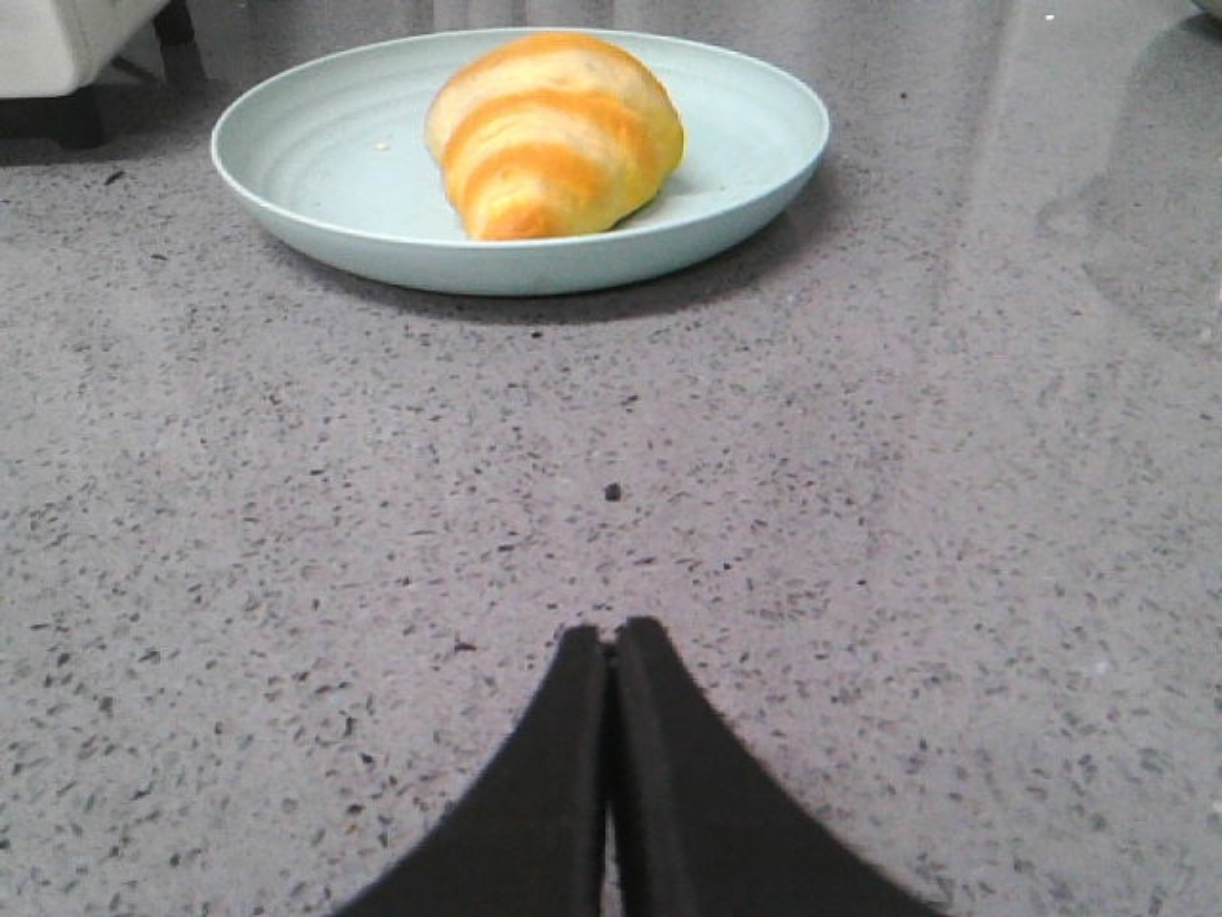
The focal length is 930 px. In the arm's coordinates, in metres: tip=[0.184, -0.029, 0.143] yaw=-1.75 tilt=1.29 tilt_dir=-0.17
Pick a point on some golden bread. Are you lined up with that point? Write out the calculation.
Golden bread: at (556, 134)
Spot straight below the gripper: (634, 852)
Error right in the image ≈ -0.014 m
Error up in the image ≈ 0.201 m
Image right, in the arm's axes = (cos(yaw), sin(yaw)) = (cos(-1.75), sin(-1.75)) = (-0.178, -0.984)
Image up, in the arm's axes = (-sin(yaw), cos(yaw)) = (0.984, -0.178)
Move = error right * image right + error up * image up = -0.014 * (-0.178, -0.984) + 0.201 * (0.984, -0.178) = (0.200, -0.022) m
New position = tip + move = (0.184, -0.029) + (0.200, -0.022) = (0.384, -0.051) m
Length of the move = sqrt(0.200^2 + (-0.022)^2) = 0.201 m
Lined up (within 0.02 m)? 0.201 >= 0.02, so no
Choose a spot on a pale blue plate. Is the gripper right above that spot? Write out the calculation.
Pale blue plate: at (308, 161)
Spot straight below the gripper: (634, 852)
Error right in the image ≈ -0.107 m
Error up in the image ≈ 0.258 m
Image right, in the arm's axes = (cos(yaw), sin(yaw)) = (cos(-1.75), sin(-1.75)) = (-0.178, -0.984)
Image up, in the arm's axes = (-sin(yaw), cos(yaw)) = (0.984, -0.178)
Move = error right * image right + error up * image up = -0.107 * (-0.178, -0.984) + 0.258 * (0.984, -0.178) = (0.273, 0.059) m
New position = tip + move = (0.184, -0.029) + (0.273, 0.059) = (0.457, 0.030) m
Length of the move = sqrt(0.273^2 + 0.059^2) = 0.279 m
Lined up (within 0.02 m)? 0.279 >= 0.02, so no
